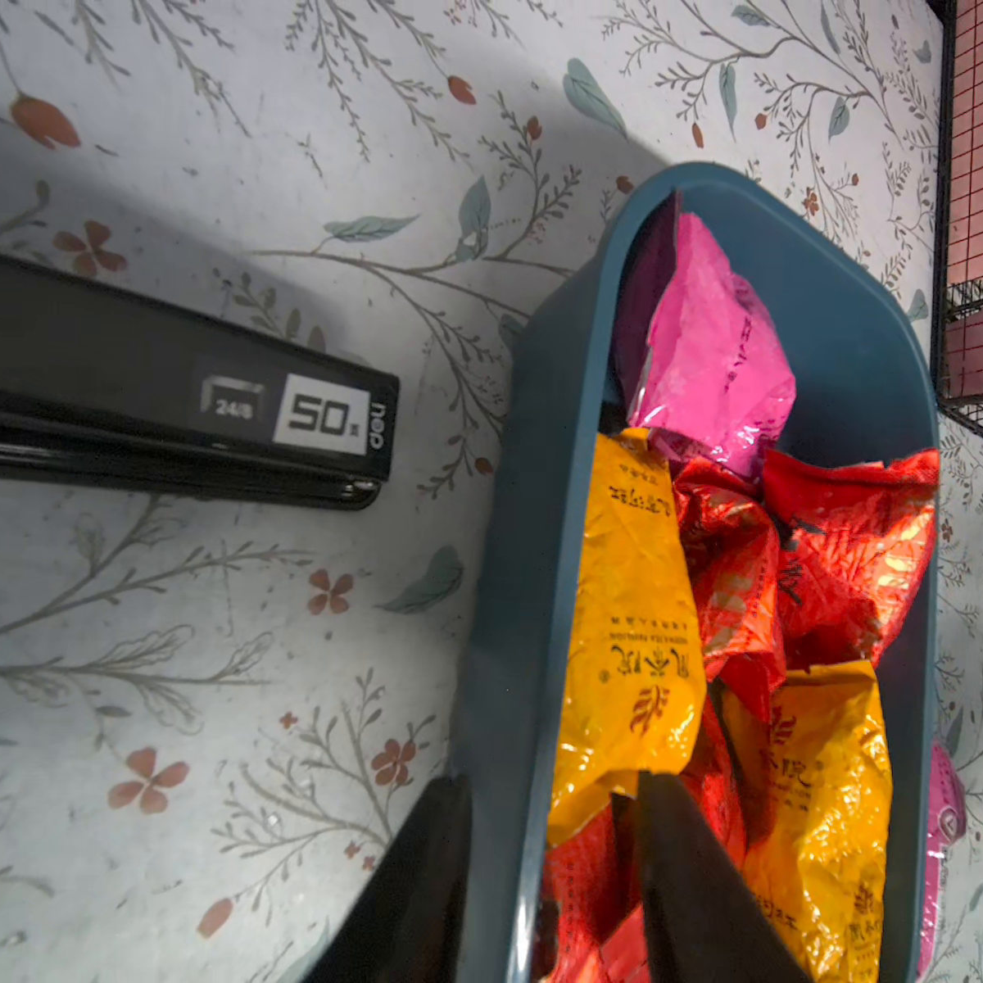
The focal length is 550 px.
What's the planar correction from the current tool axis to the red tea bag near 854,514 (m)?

right by 0.101, then up by 0.001

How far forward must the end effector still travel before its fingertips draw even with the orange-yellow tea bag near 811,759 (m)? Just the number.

0.059

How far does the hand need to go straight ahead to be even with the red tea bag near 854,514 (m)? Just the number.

0.095

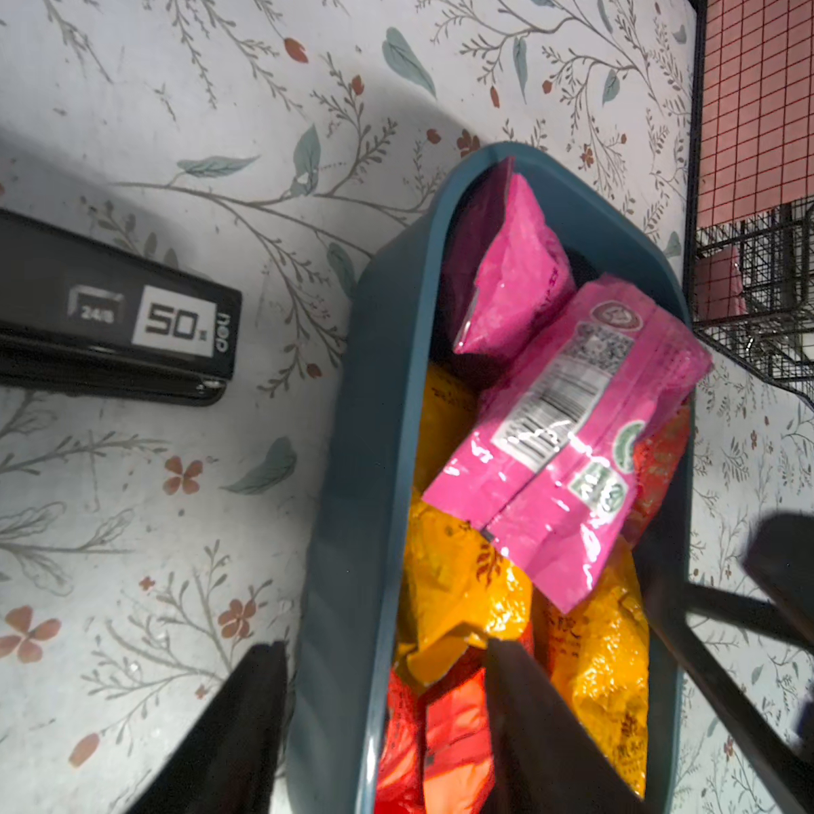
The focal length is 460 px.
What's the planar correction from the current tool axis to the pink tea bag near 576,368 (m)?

right by 0.059, then up by 0.036

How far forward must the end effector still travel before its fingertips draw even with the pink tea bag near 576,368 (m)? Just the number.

0.064

